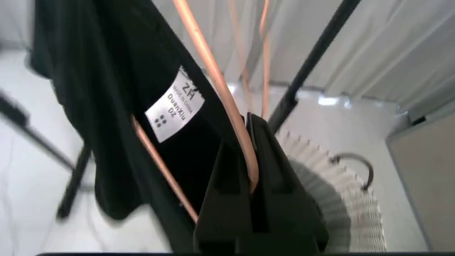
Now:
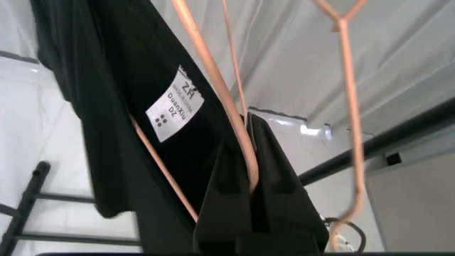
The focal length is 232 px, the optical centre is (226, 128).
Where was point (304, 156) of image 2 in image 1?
[323, 126]
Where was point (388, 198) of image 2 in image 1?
[412, 158]
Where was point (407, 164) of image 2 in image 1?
[431, 122]
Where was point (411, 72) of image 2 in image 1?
[423, 24]
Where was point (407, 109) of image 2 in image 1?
[428, 69]
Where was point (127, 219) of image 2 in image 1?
hidden
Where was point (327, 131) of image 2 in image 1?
[346, 100]
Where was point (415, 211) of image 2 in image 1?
[441, 167]
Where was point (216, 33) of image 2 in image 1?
[228, 9]
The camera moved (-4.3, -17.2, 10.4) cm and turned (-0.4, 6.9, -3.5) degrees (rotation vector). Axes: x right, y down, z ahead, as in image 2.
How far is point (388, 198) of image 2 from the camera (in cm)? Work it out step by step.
In image 1: (412, 158)
Lens distortion: small
With the camera's turn undone = (412, 158) rotated by (0.4, -6.9, 3.5) degrees = (368, 164)
Parallax in y = 164 - 198 = -34 px
Pixels from centre = 164 - 128 = 36 px
Depth = (focal length * move down - pixels from centre * move ahead) / parallax = (232 * (-17.2) - 36 * 10.4) / (-34) = (-3990.4 - 374.4) / (-34) = -4364.8 / (-34) = 128.4 cm
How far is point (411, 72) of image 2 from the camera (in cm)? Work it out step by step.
In image 1: (423, 24)
Lens distortion: small
With the camera's turn undone = (423, 24) rotated by (0.4, -6.9, 3.5) degrees = (385, 42)
Parallax in y = 42 - 72 = -30 px
Pixels from centre = 42 - 128 = -86 px
Depth = (focal length * move down - pixels from centre * move ahead) / parallax = (232 * (-17.2) - (-86) * 10.4) / (-30) = (-3990.4 - (-894.4)) / (-30) = -3096 / (-30) = 103.2 cm
